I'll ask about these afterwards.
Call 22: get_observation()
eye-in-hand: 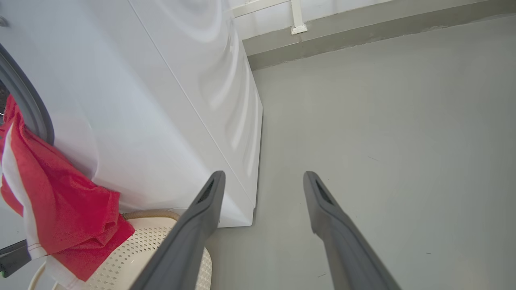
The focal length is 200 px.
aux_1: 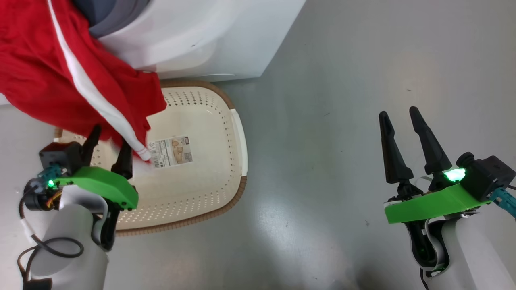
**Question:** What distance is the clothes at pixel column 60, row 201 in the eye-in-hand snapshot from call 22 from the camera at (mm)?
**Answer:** 264

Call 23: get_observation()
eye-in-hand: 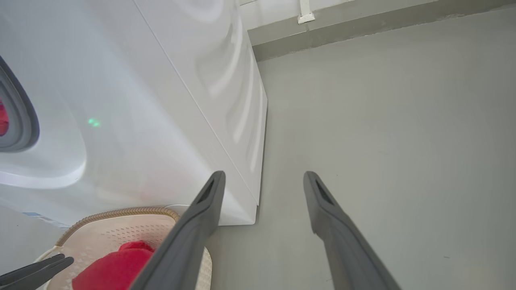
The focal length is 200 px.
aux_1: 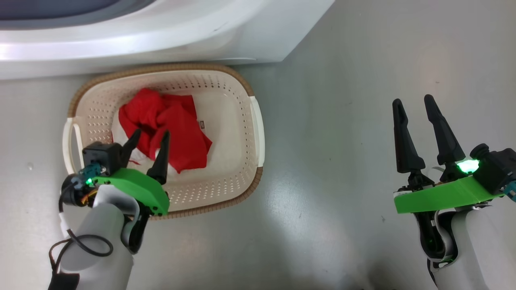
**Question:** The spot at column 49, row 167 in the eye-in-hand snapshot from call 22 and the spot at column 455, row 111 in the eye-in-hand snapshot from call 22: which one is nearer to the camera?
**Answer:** spot at column 49, row 167 in the eye-in-hand snapshot from call 22

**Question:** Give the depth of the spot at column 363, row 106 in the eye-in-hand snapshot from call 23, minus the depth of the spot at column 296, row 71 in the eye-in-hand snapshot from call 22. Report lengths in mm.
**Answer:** -277

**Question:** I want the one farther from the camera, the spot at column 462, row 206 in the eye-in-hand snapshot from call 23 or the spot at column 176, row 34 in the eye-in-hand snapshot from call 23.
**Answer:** spot at column 462, row 206 in the eye-in-hand snapshot from call 23

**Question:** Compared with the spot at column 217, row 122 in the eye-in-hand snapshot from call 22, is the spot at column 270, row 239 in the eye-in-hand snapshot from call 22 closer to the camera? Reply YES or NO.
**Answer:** NO

